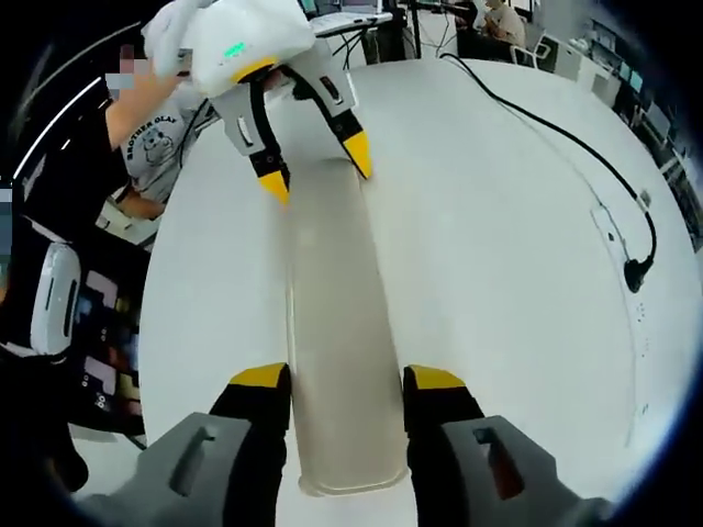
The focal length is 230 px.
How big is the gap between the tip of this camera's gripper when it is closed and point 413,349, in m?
0.04

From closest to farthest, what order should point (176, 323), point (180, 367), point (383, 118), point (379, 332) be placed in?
point (379, 332)
point (180, 367)
point (176, 323)
point (383, 118)

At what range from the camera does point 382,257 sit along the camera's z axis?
17.3 cm

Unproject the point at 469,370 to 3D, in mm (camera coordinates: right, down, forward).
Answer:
(80, 72, 126)

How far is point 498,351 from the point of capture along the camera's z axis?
126mm

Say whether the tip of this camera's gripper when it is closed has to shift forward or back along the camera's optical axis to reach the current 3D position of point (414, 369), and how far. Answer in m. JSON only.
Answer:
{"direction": "back", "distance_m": 0.029}

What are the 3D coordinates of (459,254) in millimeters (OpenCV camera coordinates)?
(83, -6, 161)

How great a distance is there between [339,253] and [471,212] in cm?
11.9

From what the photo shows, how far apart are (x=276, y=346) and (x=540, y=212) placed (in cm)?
25.8

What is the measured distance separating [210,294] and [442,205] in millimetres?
229

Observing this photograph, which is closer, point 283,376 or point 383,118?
point 283,376

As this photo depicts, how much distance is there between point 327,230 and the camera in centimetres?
14.9

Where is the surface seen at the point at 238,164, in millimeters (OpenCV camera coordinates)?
(-154, -137, 276)

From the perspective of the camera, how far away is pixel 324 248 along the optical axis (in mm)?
142

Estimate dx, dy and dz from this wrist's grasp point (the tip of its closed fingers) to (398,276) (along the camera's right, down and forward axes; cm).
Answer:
(2.4, -4.6, 3.7)

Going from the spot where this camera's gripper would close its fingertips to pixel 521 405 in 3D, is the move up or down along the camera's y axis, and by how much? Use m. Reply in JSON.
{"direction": "down", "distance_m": 0.045}

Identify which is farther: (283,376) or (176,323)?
(176,323)

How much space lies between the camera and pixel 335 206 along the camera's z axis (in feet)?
0.52

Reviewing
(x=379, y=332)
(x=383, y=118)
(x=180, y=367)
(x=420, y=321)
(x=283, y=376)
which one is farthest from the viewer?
(x=383, y=118)

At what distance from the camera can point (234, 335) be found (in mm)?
173

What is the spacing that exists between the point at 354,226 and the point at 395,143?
13.6 centimetres

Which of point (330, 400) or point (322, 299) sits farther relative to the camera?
point (322, 299)

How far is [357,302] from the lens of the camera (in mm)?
124

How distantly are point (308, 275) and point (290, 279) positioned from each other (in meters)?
0.01

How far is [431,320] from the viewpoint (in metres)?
0.15

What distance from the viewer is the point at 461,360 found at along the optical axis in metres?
0.13

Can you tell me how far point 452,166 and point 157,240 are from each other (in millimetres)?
402
